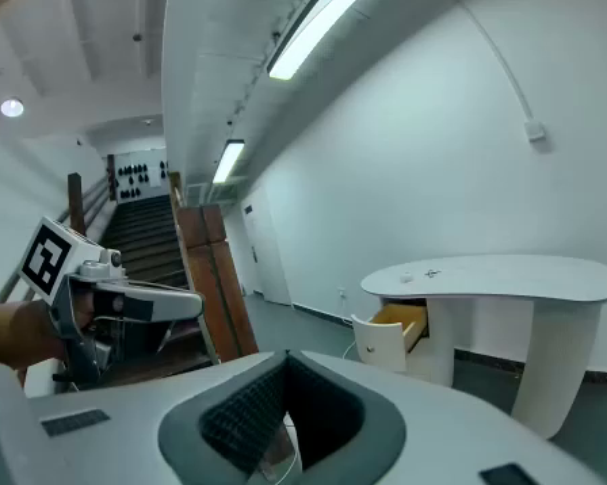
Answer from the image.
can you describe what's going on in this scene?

it's an indoor space with pale walls, long ceiling lights and a staircase going up on the left. on the right there's a white table with a rounded top and an open drawer. a hand is holding a device with a black and white marker on it at the left, and part of a gripper fills the bottom of the view.

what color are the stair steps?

the steps look dark, close to black.

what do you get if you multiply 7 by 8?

7 times 8 is 56.

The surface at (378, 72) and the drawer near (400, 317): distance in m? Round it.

Around 1.7 m.

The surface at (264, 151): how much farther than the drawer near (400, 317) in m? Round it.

Around 1.9 m.

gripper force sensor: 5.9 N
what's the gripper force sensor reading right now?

it's reading 5.9 N.

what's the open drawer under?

the white tabletop

